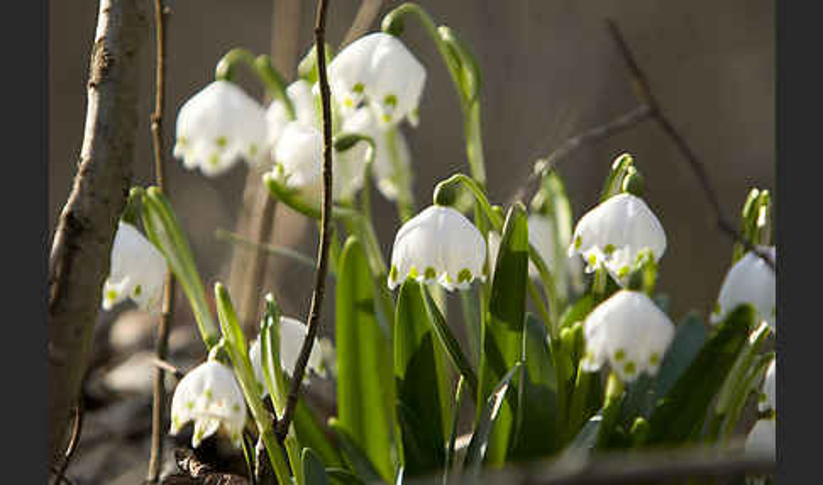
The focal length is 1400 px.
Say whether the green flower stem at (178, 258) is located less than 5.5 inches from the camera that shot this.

No

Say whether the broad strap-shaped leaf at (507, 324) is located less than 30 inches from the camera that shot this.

Yes

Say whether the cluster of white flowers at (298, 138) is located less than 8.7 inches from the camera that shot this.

No

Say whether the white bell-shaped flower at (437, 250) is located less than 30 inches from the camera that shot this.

Yes

